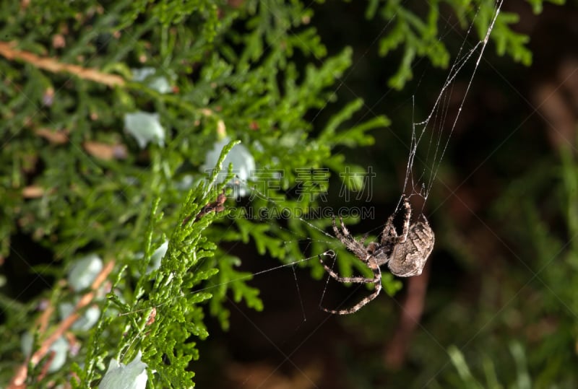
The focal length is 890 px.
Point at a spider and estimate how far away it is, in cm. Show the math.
Location: (386, 251)
Edges: (322, 307), (429, 226)
Apparent size = sqrt((429 - 322)^2 + (307 - 226)^2) = 134 px
Actual size ≈ 2.7 cm
Depth = focal length * actual size / apparent size = 890 * 2.7 / 134 = 17.9 cm
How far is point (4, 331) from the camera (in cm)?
19.9
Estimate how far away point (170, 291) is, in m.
0.154
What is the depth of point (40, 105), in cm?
20.4
